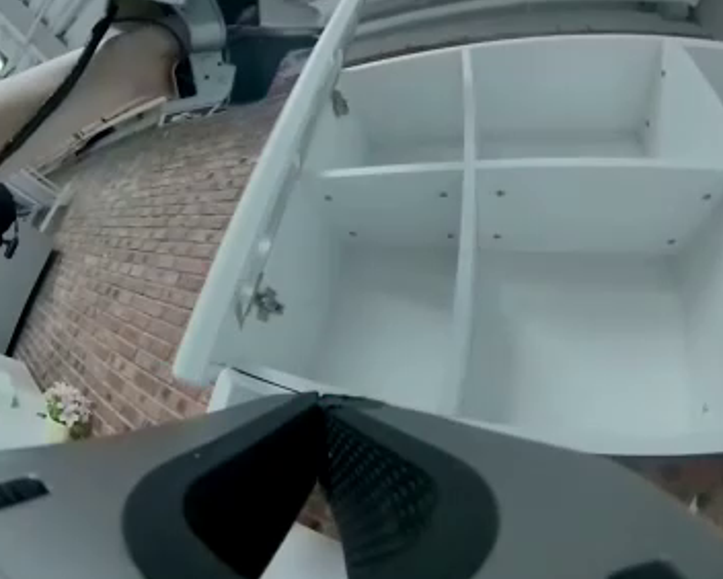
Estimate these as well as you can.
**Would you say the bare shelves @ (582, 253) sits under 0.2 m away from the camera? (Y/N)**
N

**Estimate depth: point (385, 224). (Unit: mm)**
It's roughly 578 mm from the lens.

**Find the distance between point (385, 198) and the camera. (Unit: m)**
Looks like 0.500 m.

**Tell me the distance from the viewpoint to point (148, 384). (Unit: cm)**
It's 84.5 cm away.

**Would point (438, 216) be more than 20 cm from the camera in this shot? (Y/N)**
Y

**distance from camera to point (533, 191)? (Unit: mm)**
About 410 mm from the camera.

